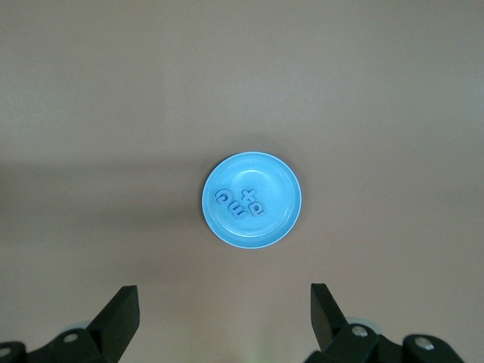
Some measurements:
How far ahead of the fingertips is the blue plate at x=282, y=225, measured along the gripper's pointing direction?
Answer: 42.6 cm
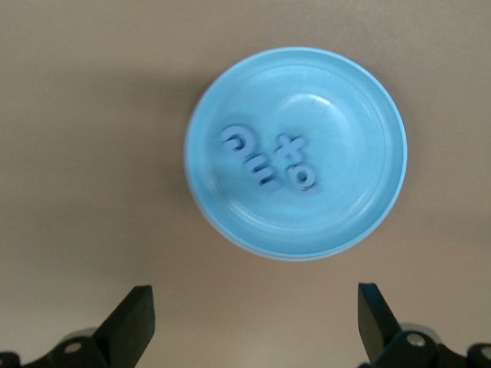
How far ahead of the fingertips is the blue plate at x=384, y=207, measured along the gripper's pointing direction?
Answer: 15.8 cm
